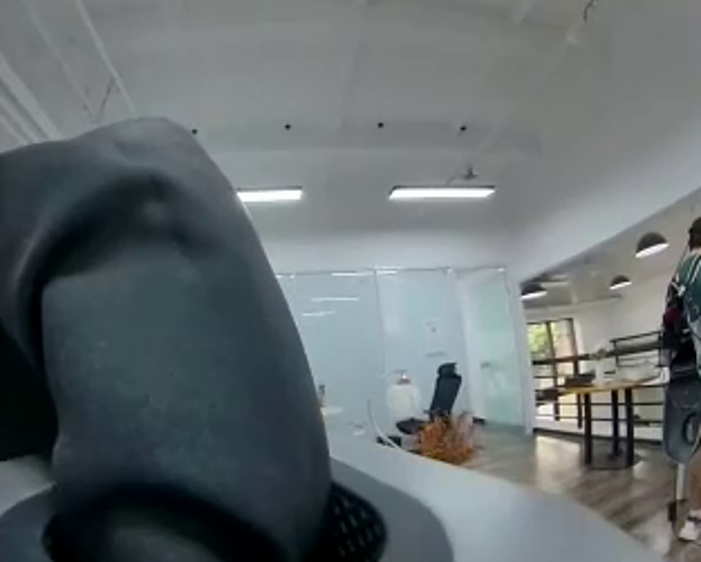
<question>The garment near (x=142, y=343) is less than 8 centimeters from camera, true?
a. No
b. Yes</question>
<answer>b</answer>
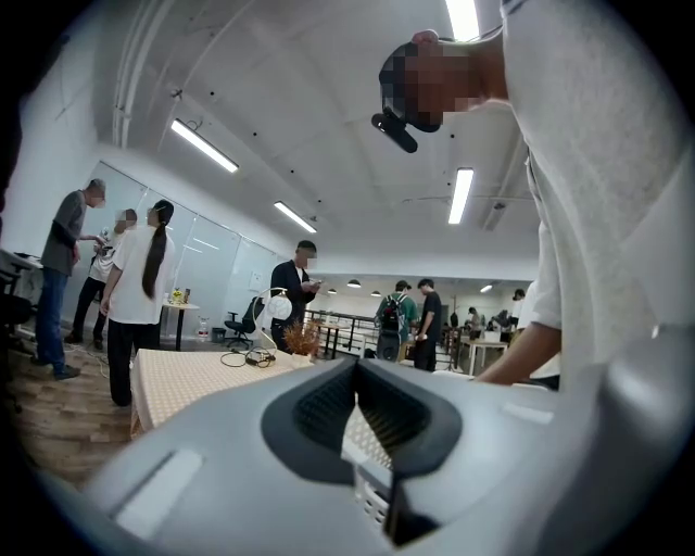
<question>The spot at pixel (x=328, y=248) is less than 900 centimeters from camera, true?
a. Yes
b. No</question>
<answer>a</answer>
